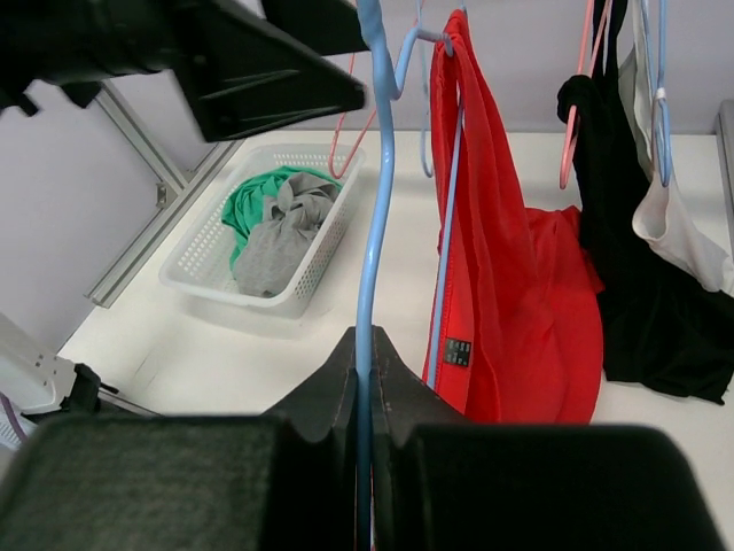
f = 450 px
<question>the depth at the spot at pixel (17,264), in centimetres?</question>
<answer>The estimated depth of the spot at pixel (17,264) from the camera is 79.2 cm.</answer>
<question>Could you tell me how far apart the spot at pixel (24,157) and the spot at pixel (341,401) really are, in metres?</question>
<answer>The Euclidean distance from the spot at pixel (24,157) to the spot at pixel (341,401) measures 0.941 m.</answer>
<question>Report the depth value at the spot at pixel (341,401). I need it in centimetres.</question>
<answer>The camera sees the spot at pixel (341,401) at a depth of 8.4 cm.</answer>
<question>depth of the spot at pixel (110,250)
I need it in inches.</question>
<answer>The estimated depth of the spot at pixel (110,250) from the camera is 37.1 in.</answer>
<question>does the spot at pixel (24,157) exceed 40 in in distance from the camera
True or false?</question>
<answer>false</answer>
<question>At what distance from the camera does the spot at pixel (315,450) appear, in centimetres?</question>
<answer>Relative to the camera, the spot at pixel (315,450) sits at a depth of 4.3 cm.</answer>
